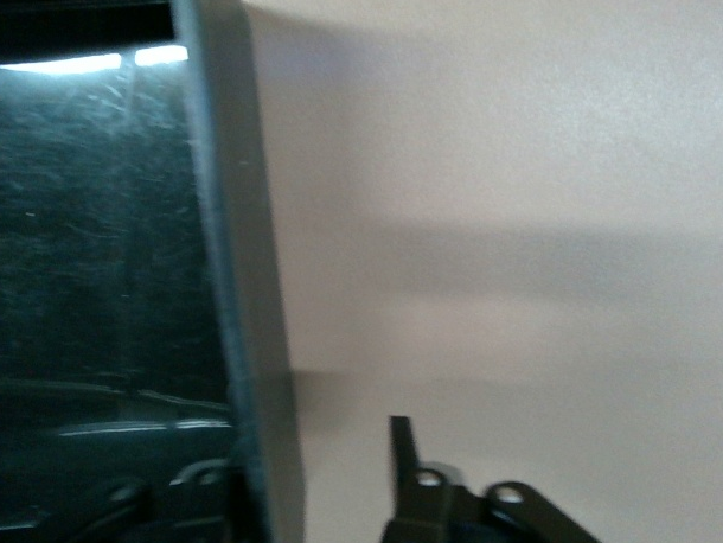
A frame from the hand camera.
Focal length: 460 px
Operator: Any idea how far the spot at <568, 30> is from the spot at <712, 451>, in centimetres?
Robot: About 18.9 centimetres.
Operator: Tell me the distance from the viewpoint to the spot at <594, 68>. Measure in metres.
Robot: About 0.164 metres.
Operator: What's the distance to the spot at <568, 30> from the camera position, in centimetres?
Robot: About 16.1 centimetres.
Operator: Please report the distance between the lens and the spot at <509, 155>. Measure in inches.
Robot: About 6.7 inches.
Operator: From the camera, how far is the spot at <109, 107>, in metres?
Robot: About 0.148 metres.
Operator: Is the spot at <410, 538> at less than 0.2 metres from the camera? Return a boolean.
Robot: True
